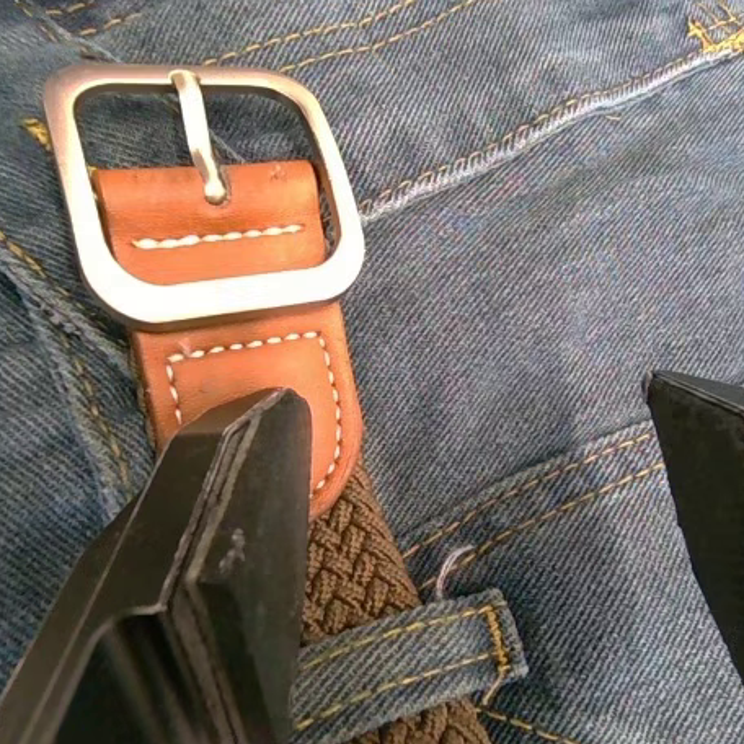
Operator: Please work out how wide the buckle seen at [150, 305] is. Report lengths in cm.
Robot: 4.6
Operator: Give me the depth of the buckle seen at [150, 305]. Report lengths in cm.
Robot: 9.2
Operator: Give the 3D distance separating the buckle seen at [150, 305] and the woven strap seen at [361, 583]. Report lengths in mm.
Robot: 52
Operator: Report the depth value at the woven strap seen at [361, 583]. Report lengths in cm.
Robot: 9.6
